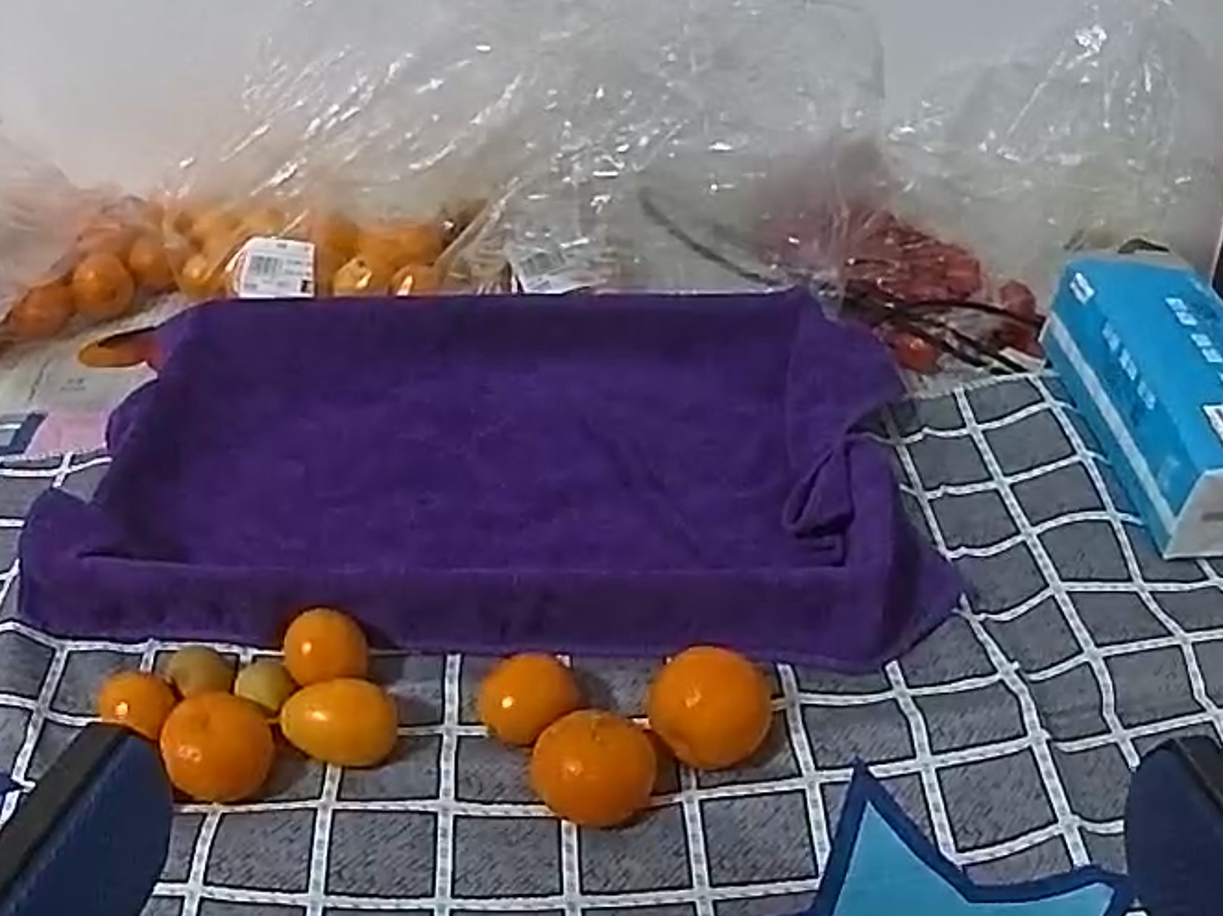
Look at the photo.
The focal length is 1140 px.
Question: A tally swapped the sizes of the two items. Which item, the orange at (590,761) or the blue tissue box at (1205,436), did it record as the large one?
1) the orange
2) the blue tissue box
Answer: 1

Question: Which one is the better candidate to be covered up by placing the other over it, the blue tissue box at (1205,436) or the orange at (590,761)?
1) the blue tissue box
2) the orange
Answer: 2

